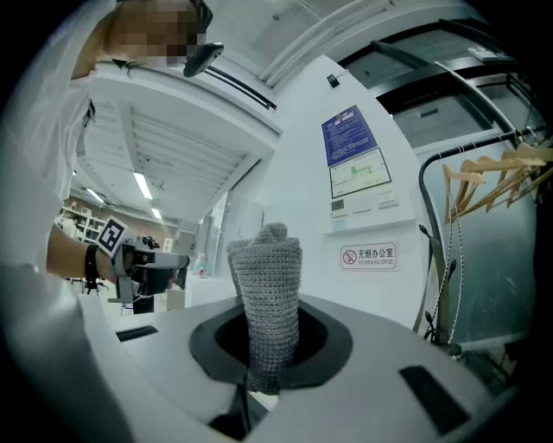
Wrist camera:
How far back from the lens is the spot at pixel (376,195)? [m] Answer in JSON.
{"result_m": 0.481}
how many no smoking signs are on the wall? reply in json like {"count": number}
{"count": 1}
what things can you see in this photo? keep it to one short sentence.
a rolled-up grey cloth, a person with a gripper on their wrist, wall signs, and a rack with wooden hangers.
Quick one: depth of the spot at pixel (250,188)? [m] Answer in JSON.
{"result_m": 1.679}
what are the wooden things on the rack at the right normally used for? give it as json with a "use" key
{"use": "hanging up clothes"}
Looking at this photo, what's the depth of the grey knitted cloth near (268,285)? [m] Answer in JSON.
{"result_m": 0.058}
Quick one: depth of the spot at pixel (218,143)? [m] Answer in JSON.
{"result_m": 1.610}
